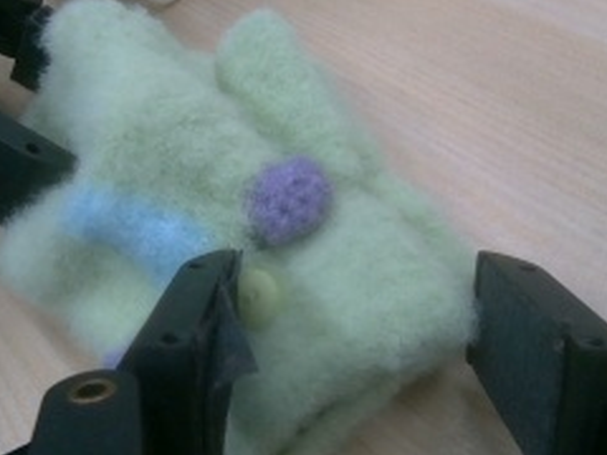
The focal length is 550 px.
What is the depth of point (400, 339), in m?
0.092
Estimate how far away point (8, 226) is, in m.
0.114
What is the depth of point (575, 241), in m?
0.124
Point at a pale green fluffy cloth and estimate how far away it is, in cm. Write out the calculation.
Pixel: (178, 120)
Endpoints: (74, 331), (345, 111)
Apparent span = sqrt((345 - 74)^2 + (331 - 111)^2) = 349 px
Actual span ≈ 8.3 cm
Depth = focal length * actual span / apparent span = 550 * 8.3 / 349 = 13.1 cm
